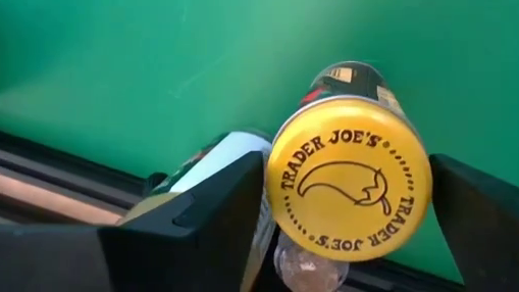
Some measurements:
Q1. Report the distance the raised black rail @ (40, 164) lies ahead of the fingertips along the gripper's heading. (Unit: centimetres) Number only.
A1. 9.7

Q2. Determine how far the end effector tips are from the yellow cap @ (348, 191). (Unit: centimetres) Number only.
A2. 1.9

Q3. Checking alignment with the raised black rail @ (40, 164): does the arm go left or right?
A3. left

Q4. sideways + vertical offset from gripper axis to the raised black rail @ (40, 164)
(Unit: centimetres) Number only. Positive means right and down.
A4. (-19.1, 5.4)

